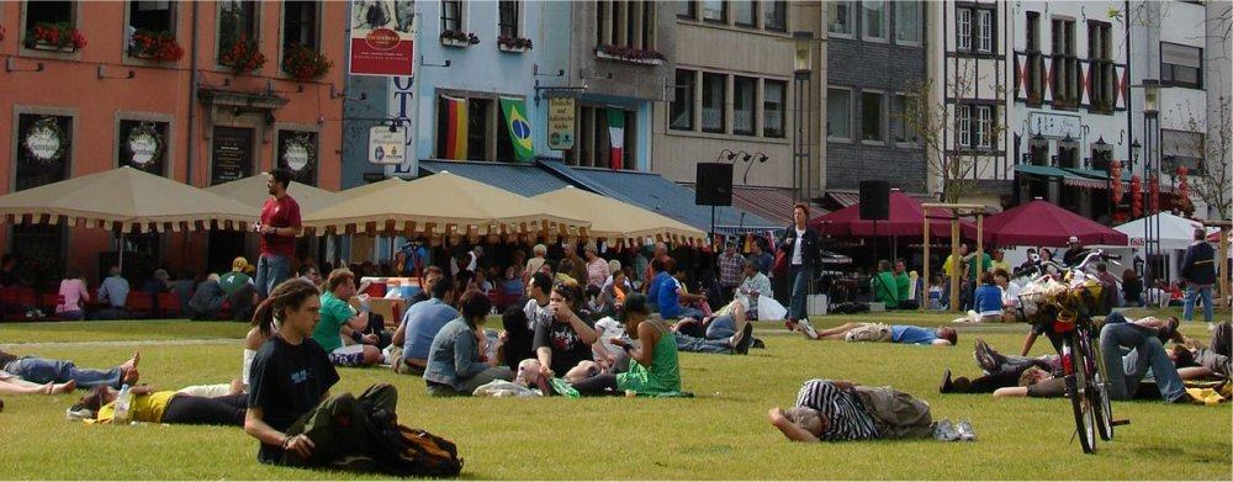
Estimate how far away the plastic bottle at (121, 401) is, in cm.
1364.1
